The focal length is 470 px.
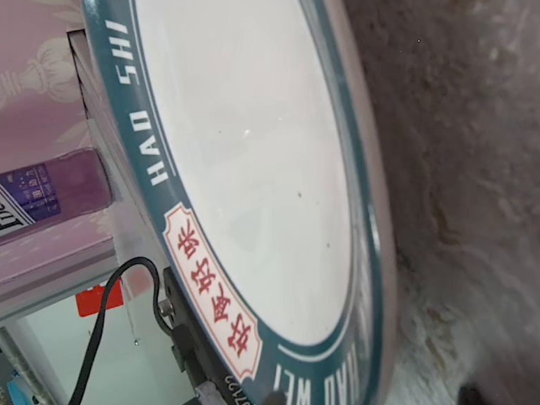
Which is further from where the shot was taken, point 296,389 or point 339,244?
point 296,389

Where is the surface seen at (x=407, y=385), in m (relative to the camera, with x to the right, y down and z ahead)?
(0.034, 0.041, 0.114)

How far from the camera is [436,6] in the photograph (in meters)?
0.065

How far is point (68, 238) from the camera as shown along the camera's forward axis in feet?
1.973

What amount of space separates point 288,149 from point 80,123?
1.373ft

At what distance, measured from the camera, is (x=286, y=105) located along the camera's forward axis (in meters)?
0.106

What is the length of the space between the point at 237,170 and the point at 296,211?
0.116 feet

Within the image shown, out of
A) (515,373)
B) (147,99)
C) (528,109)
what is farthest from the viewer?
(147,99)

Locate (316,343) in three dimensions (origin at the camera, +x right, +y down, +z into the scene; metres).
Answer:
(0.014, 0.035, 0.131)

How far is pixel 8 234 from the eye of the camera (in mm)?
426

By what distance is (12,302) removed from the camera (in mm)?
598

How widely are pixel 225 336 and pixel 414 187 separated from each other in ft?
0.409

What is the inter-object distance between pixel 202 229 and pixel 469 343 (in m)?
0.131

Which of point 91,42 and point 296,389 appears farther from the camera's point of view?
point 91,42

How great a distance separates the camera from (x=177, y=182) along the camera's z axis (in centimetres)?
20.7

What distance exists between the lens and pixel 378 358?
8.2cm

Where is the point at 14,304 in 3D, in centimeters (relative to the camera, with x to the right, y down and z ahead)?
(-26.6, 9.8, 59.8)

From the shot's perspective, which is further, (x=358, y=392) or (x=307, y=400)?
(x=307, y=400)

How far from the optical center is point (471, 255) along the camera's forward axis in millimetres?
78

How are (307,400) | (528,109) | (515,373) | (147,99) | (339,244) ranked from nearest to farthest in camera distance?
(528,109) → (515,373) → (339,244) → (307,400) → (147,99)

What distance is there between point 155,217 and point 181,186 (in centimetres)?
2.5

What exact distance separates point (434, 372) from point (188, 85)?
112 mm

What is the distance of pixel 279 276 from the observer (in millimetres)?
145
